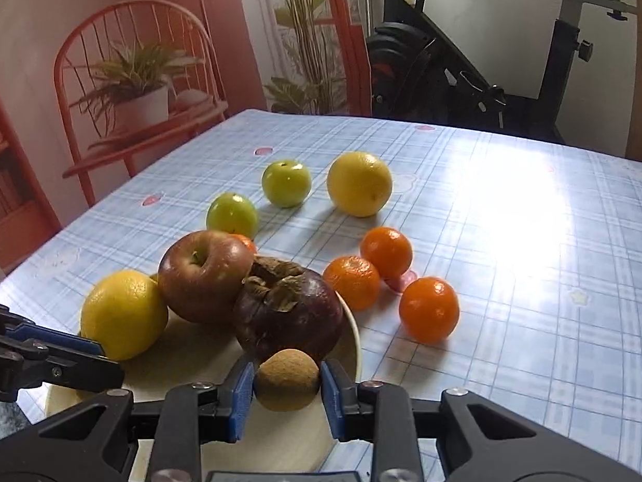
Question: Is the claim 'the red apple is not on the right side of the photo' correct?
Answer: yes

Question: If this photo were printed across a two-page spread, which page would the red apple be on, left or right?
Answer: left

